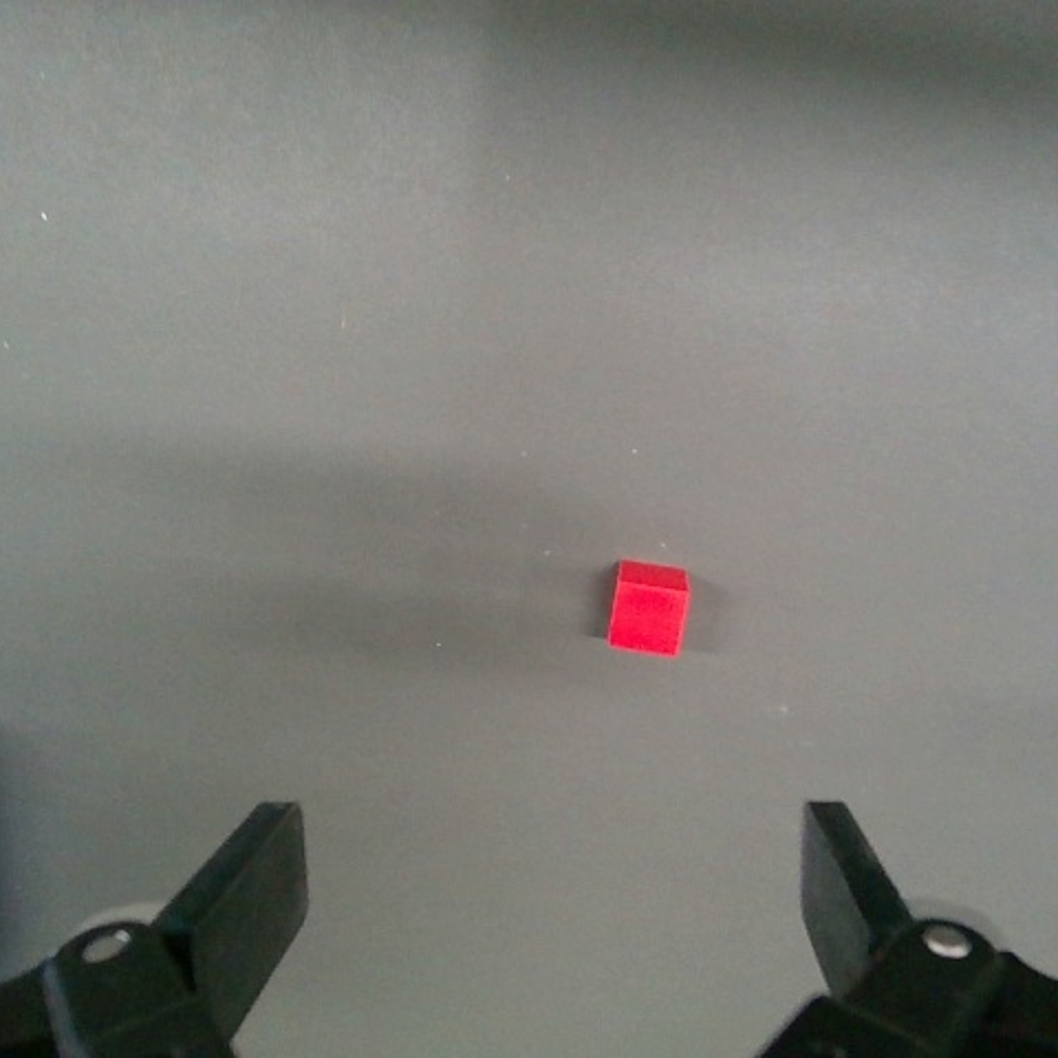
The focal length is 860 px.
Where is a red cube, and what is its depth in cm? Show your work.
Pixel: (653, 594)
Edge pixels: (642, 652), (656, 565)
Apparent size = sqrt((656 - 642)^2 + (652 - 565)^2) = 88 px
Physical size ≈ 4.5 cm
Depth = focal length * physical size / apparent size = 860 * 4.5 / 88 = 44.0 cm
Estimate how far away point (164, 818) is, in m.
0.50
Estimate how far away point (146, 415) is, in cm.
44.3
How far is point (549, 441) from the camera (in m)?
0.44
